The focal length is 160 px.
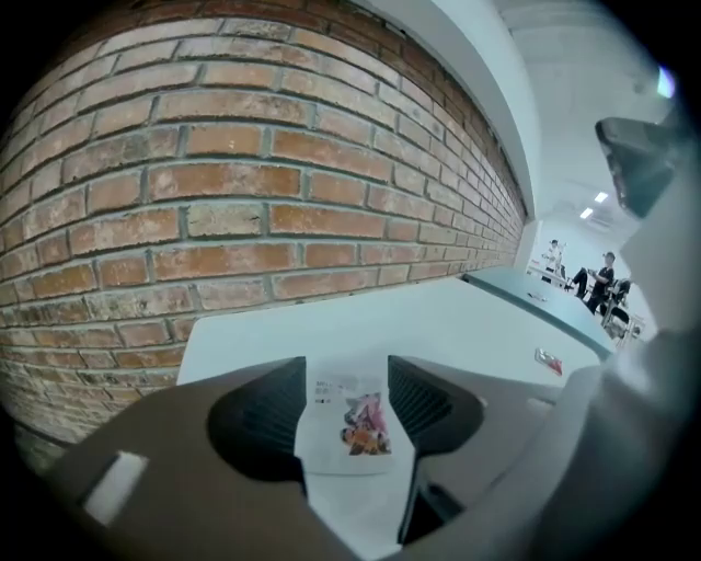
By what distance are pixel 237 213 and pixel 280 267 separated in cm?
10.8

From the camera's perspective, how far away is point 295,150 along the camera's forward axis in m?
0.200

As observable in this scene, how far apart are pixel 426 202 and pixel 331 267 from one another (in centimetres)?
30.7

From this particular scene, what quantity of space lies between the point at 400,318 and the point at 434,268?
30.9 centimetres

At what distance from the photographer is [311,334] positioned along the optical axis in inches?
9.18

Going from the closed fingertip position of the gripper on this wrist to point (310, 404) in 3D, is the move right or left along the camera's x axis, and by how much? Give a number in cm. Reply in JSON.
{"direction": "left", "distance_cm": 4.5}

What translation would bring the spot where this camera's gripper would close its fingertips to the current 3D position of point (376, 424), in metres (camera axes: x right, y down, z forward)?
(0.017, 0.078, 0.011)

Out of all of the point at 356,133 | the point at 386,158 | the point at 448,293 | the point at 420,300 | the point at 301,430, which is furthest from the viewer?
the point at 448,293

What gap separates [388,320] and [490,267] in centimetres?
109.8

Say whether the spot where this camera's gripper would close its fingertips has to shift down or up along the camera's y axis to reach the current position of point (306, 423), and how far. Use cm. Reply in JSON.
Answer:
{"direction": "down", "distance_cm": 7.2}

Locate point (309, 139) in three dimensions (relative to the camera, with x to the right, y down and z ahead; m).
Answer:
(-0.060, -0.217, 0.202)

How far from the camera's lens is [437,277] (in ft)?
1.814

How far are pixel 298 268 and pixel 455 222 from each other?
20.94 inches

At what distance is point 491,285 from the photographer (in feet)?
1.898

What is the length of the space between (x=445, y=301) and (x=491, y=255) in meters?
0.862

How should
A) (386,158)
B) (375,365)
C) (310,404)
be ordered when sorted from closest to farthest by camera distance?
(310,404), (375,365), (386,158)

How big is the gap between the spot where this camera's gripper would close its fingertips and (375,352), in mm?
120

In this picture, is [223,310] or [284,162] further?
[223,310]

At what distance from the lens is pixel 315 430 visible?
4.38 inches

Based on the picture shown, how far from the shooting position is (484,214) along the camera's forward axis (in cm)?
61.4

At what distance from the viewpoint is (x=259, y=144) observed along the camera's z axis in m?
0.171

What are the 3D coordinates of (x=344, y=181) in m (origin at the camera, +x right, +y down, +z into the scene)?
(-0.007, -0.173, 0.258)

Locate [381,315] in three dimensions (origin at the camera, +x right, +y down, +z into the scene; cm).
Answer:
(6.3, 6.5, 30.7)

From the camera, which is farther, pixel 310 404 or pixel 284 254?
pixel 284 254

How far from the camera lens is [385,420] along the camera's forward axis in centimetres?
12.7

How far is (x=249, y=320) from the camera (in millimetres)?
236

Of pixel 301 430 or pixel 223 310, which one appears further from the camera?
pixel 223 310
